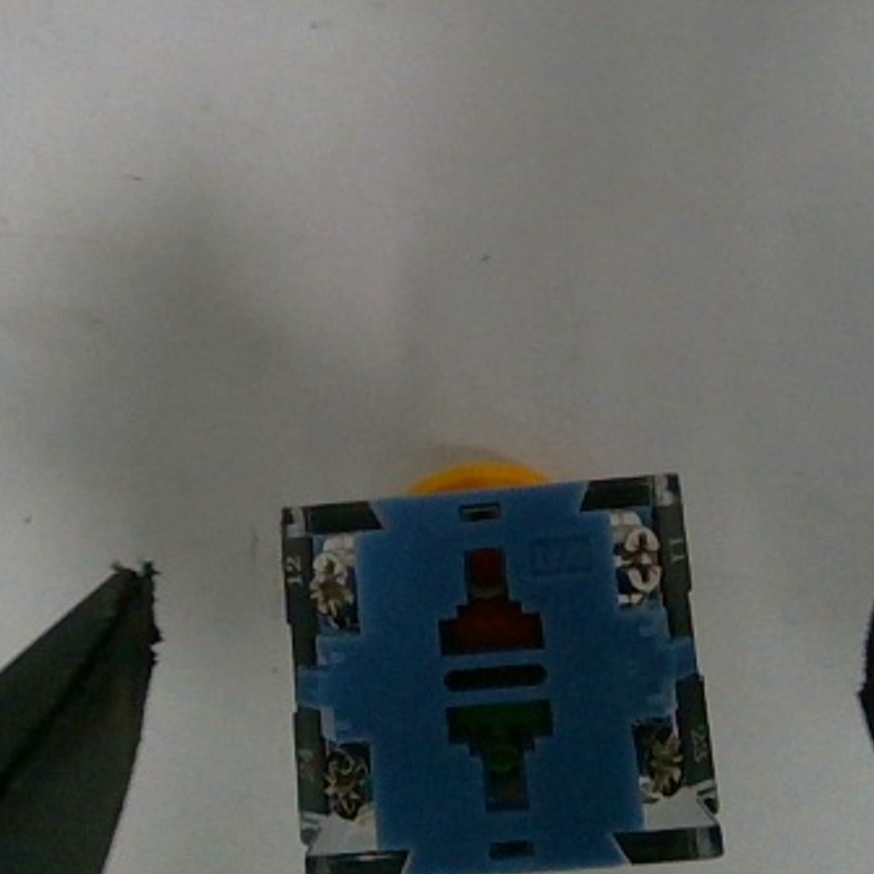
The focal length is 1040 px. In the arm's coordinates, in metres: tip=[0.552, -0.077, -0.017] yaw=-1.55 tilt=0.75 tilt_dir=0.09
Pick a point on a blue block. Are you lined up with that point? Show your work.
Blue block: at (499, 708)
Spot straight below the gripper: (495, 574)
Offset right in the picture: about 0.000 m
Offset up in the picture: about -0.011 m
Picture right, in the arm's axes = (cos(yaw), sin(yaw)) = (cos(-1.55), sin(-1.55)) = (0.021, -1.000)
Picture up, in the arm's axes = (-sin(yaw), cos(yaw)) = (1.000, 0.021)
Move = offset right * picture right + offset up * picture up = 0.000 * (0.021, -1.000) + (-0.011) * (1.000, 0.021) = (-0.011, 0.000) m
Goal = tip + move = (0.552, -0.077) + (-0.011, 0.000) = (0.541, -0.077) m
Distance to move = sqrt((-0.011)^2 + 0.000^2) = 0.011 m
Lined up (within 0.02 m)? 0.011 < 0.02, so yes
